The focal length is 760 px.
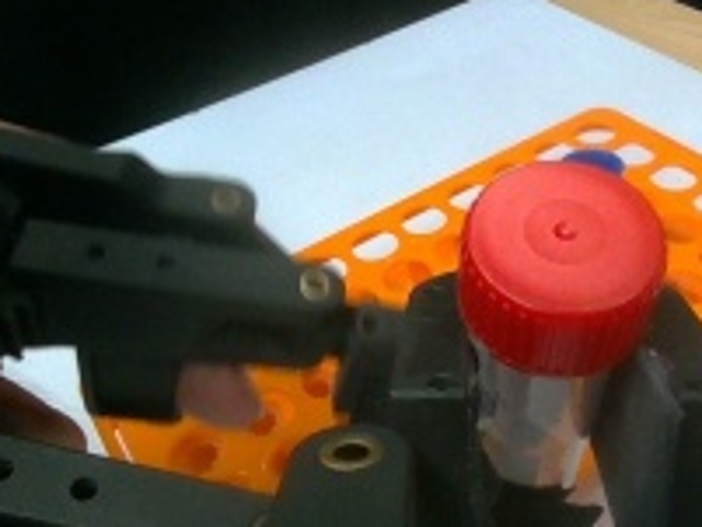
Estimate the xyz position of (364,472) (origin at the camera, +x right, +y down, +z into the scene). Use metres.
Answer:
(0.001, 0.018, 0.066)

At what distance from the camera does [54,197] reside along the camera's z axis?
0.131 m

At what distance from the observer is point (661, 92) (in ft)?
1.378

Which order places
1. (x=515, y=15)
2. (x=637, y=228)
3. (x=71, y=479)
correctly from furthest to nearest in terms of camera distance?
1. (x=515, y=15)
2. (x=71, y=479)
3. (x=637, y=228)

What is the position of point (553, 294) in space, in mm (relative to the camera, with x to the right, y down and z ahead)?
(17, 3, 61)

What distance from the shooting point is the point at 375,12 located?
1.226 m

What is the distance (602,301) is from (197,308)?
7.9 centimetres

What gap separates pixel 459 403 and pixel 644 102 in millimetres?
392

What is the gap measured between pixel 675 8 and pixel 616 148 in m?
0.296

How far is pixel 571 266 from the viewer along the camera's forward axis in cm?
6.2

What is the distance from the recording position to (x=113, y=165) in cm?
13.1

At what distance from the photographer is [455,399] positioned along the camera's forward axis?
0.231ft

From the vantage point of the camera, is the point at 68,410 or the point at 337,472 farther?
the point at 68,410

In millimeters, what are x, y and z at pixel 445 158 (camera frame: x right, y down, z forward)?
(51, -56, 406)

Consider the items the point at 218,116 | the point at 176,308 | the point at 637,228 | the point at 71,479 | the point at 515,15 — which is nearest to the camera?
the point at 637,228

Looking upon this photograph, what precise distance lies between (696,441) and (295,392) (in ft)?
0.600

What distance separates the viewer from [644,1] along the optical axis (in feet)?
1.804

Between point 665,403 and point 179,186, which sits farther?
point 179,186

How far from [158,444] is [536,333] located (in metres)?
0.192

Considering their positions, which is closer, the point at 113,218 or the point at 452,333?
the point at 452,333

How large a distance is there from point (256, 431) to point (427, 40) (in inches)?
13.94

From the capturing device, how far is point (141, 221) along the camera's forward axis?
133 mm

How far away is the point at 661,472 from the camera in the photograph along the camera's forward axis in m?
0.068
